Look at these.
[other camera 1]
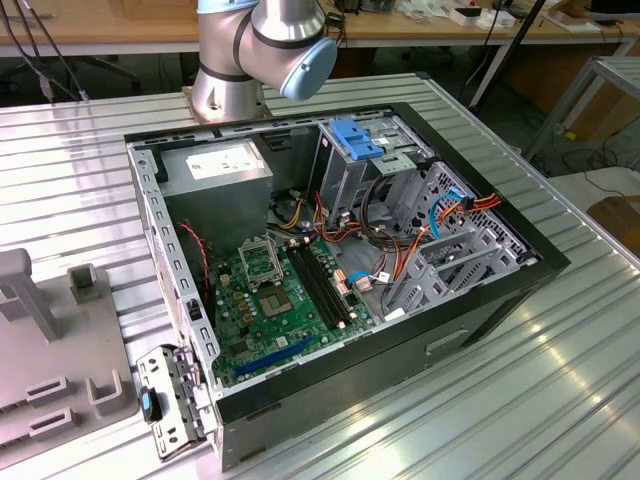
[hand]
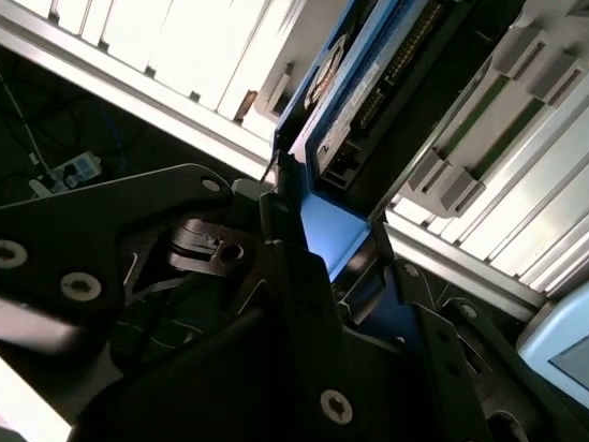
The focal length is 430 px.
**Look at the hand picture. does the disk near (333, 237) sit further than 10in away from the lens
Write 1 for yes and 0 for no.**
0

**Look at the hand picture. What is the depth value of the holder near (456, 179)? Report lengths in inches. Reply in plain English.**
Around 14.6in.

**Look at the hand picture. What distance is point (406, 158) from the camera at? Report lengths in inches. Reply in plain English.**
Close to 5.1in.

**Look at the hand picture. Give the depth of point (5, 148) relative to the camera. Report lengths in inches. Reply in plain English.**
The depth is 49.2in.

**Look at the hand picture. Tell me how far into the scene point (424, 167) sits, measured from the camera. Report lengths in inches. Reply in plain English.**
It's about 14.1in away.

